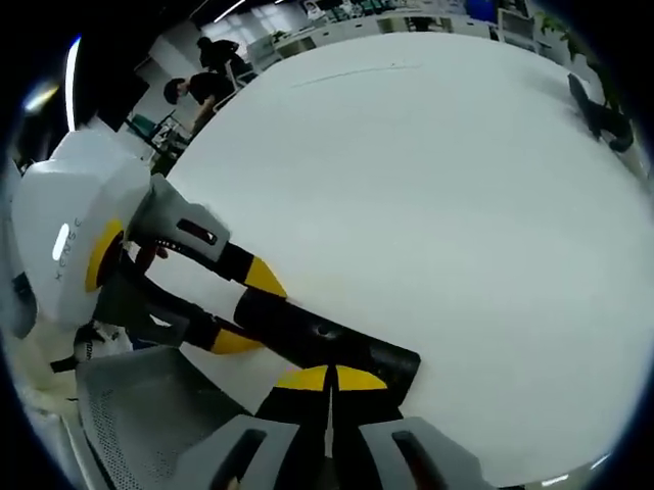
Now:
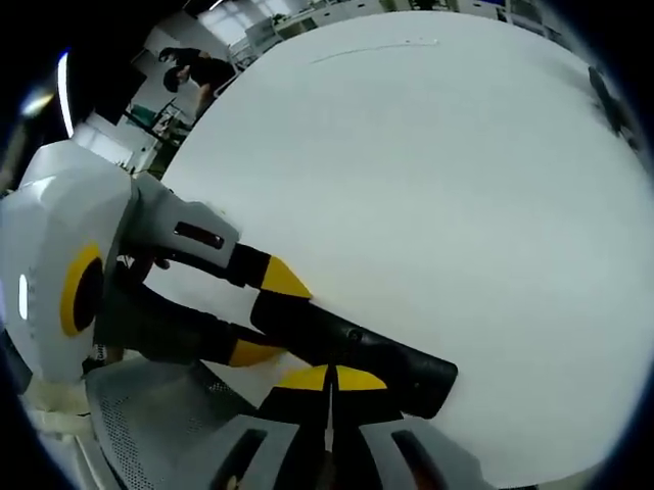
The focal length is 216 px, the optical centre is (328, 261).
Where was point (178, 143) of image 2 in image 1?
[175, 155]
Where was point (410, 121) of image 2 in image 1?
[384, 138]
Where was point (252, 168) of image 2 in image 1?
[244, 180]
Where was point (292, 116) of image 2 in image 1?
[283, 134]
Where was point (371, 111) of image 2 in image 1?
[351, 130]
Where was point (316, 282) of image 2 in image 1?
[291, 277]
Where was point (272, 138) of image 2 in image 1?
[263, 153]
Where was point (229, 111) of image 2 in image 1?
[227, 126]
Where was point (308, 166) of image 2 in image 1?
[292, 178]
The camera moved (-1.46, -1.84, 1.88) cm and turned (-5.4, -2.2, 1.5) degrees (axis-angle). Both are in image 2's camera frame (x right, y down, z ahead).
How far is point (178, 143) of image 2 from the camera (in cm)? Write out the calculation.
Match in image 1: (175, 155)
Lens distortion: too large to triangulate
Depth by eye ≈ 138.3 cm
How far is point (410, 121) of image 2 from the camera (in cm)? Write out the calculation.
Match in image 1: (384, 138)
Lens distortion: too large to triangulate
Depth by eye ≈ 16.7 cm
